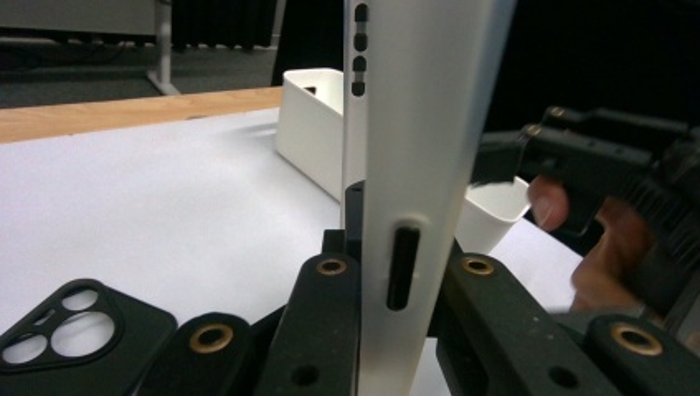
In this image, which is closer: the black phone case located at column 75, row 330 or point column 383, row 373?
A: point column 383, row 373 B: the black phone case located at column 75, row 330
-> A
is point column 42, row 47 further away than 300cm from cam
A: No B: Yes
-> A
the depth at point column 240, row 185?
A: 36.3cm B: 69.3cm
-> A
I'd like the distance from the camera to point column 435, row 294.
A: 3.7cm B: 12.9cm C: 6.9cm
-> C
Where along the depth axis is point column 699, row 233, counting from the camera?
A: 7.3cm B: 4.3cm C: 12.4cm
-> C
